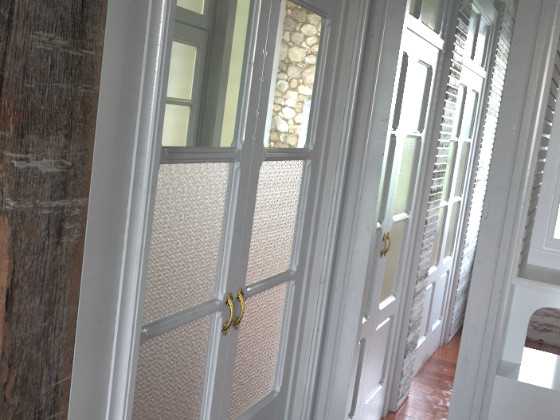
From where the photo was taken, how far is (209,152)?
173 centimetres

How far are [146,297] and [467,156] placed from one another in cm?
399

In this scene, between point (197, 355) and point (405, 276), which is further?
point (405, 276)

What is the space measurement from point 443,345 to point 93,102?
4730mm

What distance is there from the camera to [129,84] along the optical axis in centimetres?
132

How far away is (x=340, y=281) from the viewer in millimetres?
2596

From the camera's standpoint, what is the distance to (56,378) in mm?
1287

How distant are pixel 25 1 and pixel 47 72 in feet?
0.37

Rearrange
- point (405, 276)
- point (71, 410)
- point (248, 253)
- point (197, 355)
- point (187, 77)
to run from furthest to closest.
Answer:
point (405, 276), point (248, 253), point (197, 355), point (187, 77), point (71, 410)

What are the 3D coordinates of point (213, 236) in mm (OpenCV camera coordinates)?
(-173, 68, 1849)

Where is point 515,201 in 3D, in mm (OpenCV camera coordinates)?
(787, -29, 2319)

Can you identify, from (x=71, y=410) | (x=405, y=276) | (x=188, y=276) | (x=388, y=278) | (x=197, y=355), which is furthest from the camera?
(x=405, y=276)

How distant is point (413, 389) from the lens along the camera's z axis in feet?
14.8

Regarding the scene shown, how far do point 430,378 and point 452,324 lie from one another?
0.92 metres

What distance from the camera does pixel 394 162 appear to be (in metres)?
3.30

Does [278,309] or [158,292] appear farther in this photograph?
[278,309]

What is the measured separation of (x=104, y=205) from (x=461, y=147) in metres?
3.88

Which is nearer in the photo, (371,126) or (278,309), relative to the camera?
(278,309)

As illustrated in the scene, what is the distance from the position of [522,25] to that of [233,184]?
1.14m

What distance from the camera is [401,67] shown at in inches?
125

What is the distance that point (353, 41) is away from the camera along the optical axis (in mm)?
2376

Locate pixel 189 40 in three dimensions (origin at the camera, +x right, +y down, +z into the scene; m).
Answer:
(-0.20, -0.38, 1.59)

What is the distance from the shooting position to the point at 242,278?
202 cm
